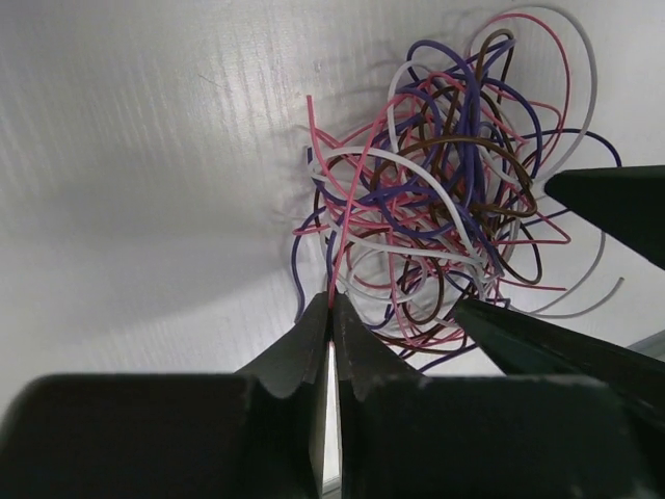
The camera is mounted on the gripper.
Prompt: Is the separation between the tabletop at (136,156) and the camera under 3 inches? True or false?
Response: False.

Prompt: Is the separation between the spot at (495,327) and the camera under 4 inches? True or false?
Response: False.

Prompt: Is the separation between the spot at (176,112) and the camera under 4 inches? True or false?
Response: False.

Prompt: Is the separation between the spot at (59,77) and the camera under 10 inches? True or false?
Response: True.

